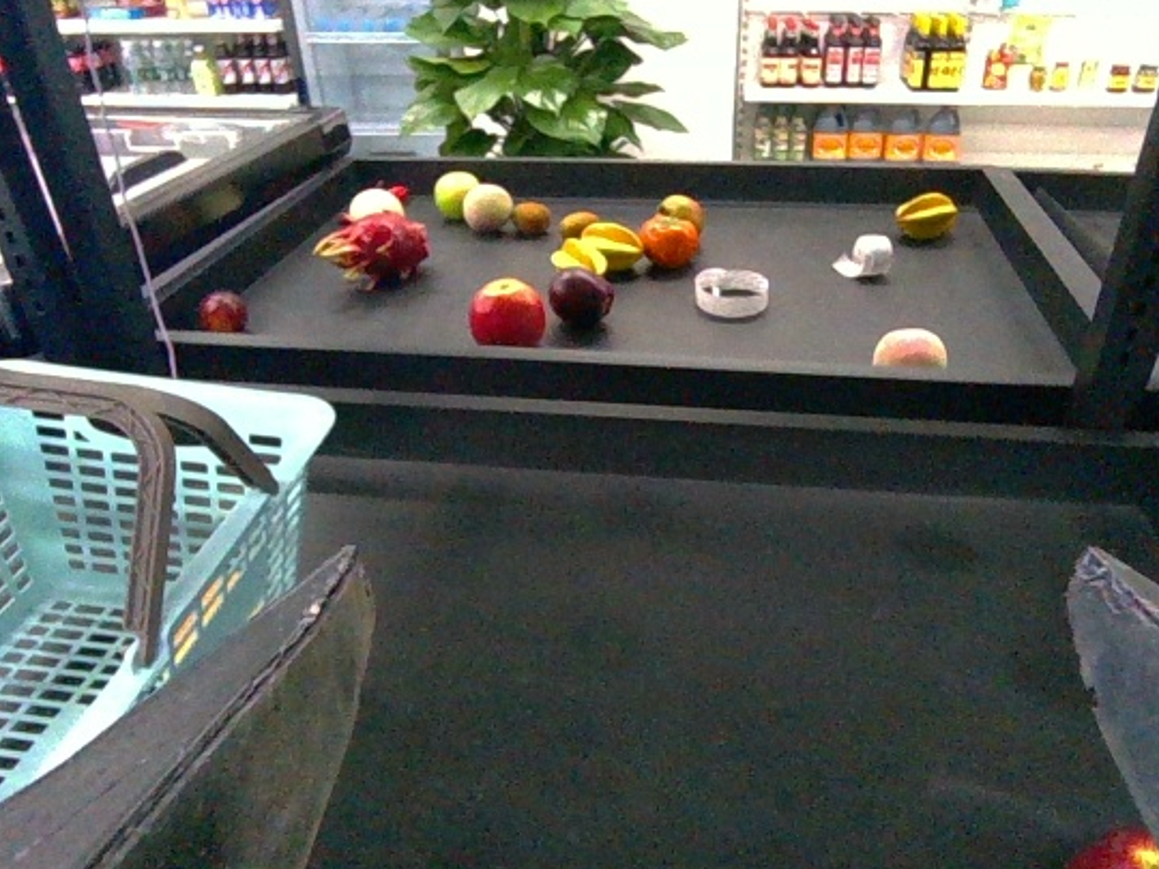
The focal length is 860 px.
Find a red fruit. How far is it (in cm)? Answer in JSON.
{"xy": [380, 247], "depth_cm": 115.7}
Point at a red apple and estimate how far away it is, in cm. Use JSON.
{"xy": [505, 312], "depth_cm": 100.4}
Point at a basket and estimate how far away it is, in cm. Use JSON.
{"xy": [108, 548], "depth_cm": 67.0}
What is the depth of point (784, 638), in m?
0.649
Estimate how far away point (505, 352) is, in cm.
88.3
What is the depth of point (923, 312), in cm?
109.7
